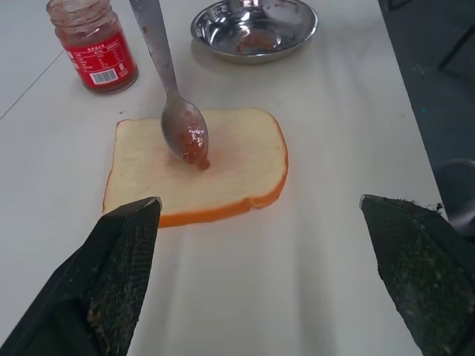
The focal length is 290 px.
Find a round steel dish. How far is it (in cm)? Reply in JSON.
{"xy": [245, 31], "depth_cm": 34.9}
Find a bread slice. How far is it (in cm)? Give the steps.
Position in the image: (246, 174)
Endpoints: (109, 178), (287, 155)
Size in pixels = √((287 − 109)² + (178 − 155)²) = 179 px
Actual size ≈ 13.1 cm
Distance from the camera = focal length × actual size ÷ size in pixels = 290 × 13.1 ÷ 179 = 21.2 cm
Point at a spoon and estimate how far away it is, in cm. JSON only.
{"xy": [183, 125], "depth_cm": 18.4}
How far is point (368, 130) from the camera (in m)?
0.237
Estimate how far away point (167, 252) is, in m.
0.184
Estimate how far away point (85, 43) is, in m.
0.254
